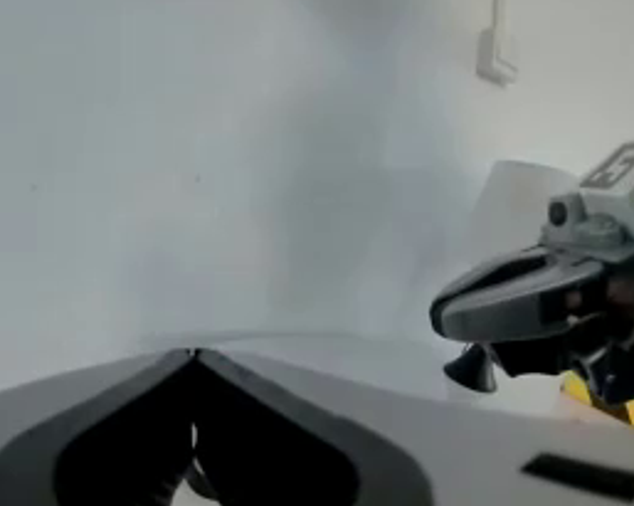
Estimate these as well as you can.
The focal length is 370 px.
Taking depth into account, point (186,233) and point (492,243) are 46.5 cm apart.
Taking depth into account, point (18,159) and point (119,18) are 26.8 cm apart.
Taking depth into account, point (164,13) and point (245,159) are 26.1 cm apart.
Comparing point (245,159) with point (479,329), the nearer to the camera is point (479,329).
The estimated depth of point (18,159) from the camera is 41.2 cm.
